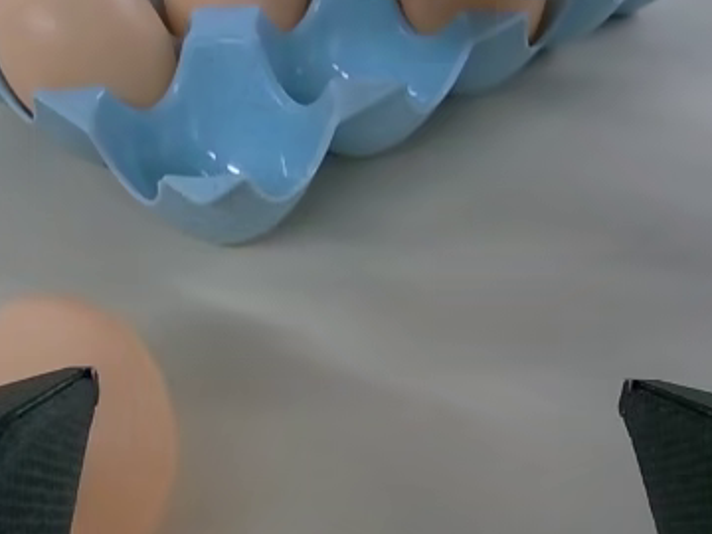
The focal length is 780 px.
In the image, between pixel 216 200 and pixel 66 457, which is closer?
pixel 66 457

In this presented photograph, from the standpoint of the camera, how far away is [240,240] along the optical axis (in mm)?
182

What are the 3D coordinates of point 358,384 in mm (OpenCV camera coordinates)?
(0, 23, 151)

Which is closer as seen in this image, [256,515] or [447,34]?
[256,515]

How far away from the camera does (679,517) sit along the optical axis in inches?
3.54

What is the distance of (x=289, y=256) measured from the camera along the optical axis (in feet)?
0.602

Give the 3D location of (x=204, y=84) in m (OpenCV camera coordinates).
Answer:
(-0.033, -0.039, 0.170)

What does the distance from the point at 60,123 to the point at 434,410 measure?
9.5 cm

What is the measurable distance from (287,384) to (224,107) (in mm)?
62

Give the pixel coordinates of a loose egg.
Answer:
[131,434]

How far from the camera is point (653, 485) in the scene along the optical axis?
9.8 cm

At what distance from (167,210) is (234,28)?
0.137ft

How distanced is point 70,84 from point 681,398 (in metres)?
0.133

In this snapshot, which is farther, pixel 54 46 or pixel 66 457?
pixel 54 46

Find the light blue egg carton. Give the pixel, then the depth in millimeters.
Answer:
(260, 133), 171 millimeters

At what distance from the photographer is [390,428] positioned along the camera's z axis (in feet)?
0.464

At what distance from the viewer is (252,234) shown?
180 millimetres

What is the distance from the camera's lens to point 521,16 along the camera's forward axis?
19.4 centimetres

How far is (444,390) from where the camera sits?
0.488ft
